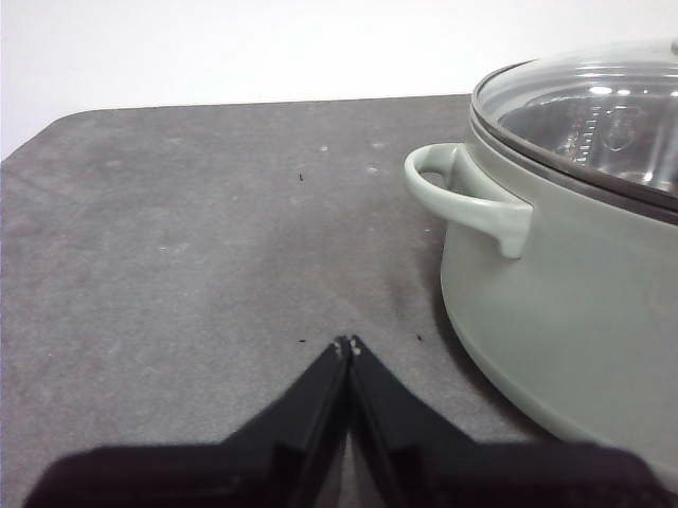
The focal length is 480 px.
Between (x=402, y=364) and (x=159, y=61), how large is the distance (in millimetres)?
621

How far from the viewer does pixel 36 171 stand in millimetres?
537

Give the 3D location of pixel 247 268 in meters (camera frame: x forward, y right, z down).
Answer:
(0.377, -0.078, 0.011)

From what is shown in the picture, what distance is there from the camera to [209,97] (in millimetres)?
737

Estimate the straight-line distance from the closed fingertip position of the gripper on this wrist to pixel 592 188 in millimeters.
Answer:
107

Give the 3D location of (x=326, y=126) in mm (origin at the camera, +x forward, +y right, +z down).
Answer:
(649, -27, -173)

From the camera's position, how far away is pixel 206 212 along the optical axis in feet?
1.486

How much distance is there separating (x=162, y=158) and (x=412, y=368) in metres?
0.420

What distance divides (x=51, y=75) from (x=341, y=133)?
0.439 m

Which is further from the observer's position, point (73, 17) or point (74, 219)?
point (73, 17)

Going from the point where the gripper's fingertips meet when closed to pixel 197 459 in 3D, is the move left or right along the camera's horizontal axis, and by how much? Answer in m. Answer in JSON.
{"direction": "left", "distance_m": 0.017}

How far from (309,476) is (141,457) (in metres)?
0.031

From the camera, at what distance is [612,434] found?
19.7 cm

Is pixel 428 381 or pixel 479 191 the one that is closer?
pixel 479 191

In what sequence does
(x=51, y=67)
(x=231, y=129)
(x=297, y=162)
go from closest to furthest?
(x=297, y=162) < (x=231, y=129) < (x=51, y=67)

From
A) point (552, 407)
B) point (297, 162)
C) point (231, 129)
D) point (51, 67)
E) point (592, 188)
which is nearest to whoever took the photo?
point (592, 188)

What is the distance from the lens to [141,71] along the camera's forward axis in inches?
27.87

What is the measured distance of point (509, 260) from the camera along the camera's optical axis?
210mm

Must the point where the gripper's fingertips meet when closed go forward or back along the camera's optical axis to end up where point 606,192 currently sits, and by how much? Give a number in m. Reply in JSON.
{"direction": "forward", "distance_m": 0.035}

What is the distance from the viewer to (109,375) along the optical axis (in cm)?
28.6

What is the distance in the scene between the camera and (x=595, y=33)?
0.740m

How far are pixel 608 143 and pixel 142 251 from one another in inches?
14.06

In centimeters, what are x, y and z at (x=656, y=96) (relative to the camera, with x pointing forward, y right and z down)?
(31.2, 20.0, -10.2)

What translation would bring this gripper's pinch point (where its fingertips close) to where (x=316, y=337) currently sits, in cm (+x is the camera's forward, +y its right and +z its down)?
(17.8, -2.0, 2.6)

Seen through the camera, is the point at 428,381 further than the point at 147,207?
No

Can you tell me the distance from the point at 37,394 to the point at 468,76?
2.307 feet

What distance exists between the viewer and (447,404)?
26.5 cm
